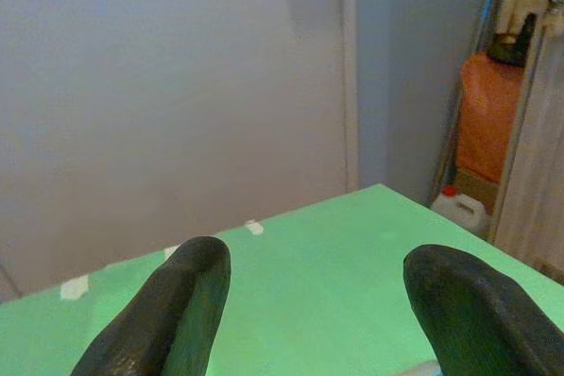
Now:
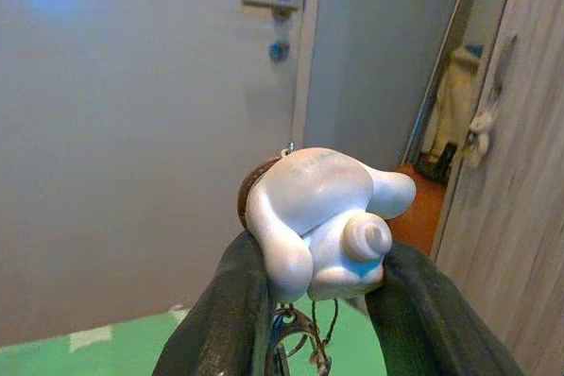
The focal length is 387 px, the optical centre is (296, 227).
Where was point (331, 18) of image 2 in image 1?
out of view
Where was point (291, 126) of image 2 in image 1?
[343, 30]
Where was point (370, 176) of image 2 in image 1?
moved
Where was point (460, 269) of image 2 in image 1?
[544, 158]
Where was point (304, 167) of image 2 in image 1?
moved
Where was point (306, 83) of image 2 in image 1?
out of view
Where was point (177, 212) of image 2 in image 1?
[241, 138]
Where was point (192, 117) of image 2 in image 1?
[240, 39]
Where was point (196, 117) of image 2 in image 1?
[245, 38]
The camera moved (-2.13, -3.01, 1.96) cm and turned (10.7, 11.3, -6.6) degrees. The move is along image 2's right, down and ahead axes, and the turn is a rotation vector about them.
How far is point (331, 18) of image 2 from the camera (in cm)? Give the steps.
Same point in image 1: out of view, so can't triangulate
Depth by eye ≈ 90.3 cm
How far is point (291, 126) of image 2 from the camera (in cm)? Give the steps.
Same point in image 1: (343, 30)
Lens distortion: small
Without the rotation = (343, 30) rotated by (-10.7, -11.3, 6.6) degrees = (282, 117)
Disparity in x = 282 − 291 = -9 px, too small to triangulate
Depth by eye ≈ 96.1 cm
